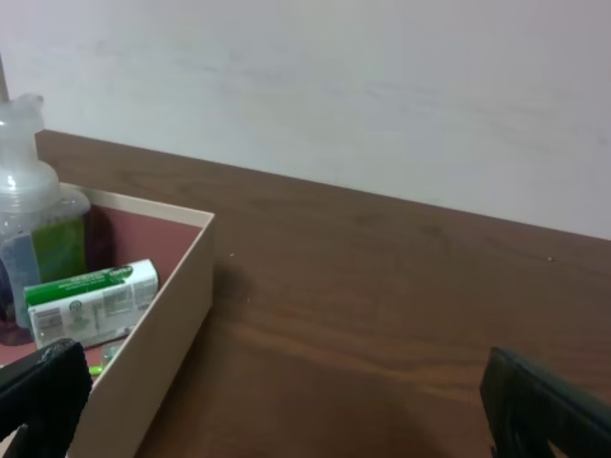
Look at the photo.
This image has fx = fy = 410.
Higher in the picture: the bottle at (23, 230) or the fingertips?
the bottle at (23, 230)

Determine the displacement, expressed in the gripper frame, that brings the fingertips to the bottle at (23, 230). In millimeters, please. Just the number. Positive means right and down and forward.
(-162, 39, 162)

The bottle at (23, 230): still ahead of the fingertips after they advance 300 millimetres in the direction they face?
no

